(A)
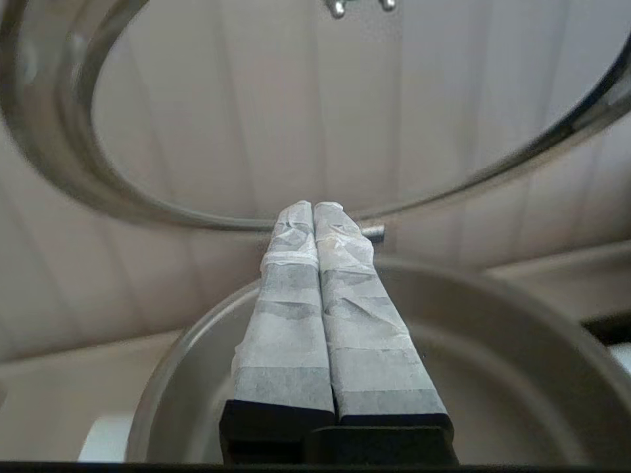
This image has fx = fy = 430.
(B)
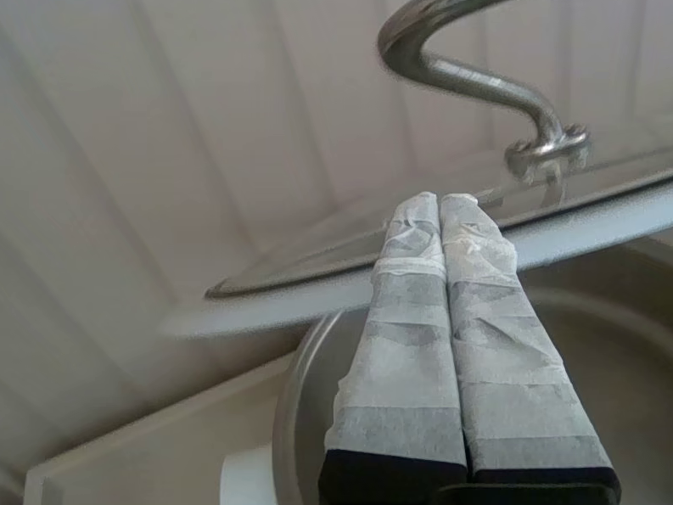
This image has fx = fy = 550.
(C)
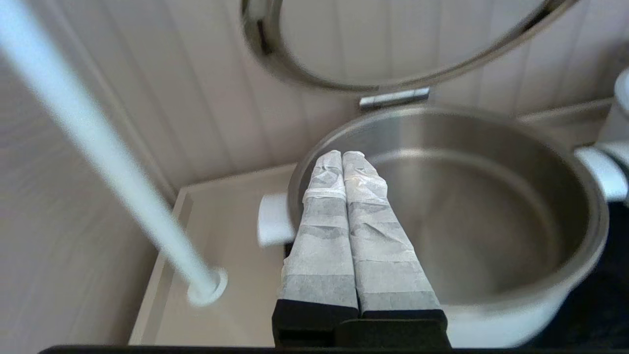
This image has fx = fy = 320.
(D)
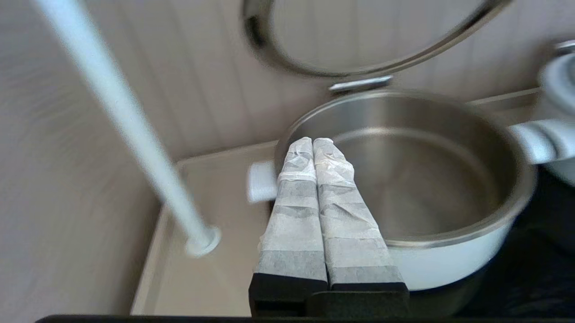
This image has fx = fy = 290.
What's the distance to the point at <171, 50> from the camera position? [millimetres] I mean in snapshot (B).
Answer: 353
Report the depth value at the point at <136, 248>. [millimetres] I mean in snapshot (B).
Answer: 430
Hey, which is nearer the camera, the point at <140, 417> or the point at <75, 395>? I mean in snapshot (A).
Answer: point at <140, 417>
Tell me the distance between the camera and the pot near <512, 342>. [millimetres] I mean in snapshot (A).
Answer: 363
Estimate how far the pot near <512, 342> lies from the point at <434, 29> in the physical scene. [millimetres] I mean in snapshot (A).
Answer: 272
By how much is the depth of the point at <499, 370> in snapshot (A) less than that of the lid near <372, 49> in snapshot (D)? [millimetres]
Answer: 165
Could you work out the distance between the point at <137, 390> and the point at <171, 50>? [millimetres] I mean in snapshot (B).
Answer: 304
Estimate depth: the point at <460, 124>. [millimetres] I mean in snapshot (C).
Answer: 476
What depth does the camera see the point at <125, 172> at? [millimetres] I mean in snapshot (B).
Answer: 392
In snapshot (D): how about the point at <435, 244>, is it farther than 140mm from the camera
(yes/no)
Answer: yes
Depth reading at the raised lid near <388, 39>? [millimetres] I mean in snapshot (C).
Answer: 478
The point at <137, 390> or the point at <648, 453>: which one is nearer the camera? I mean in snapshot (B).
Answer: point at <648, 453>
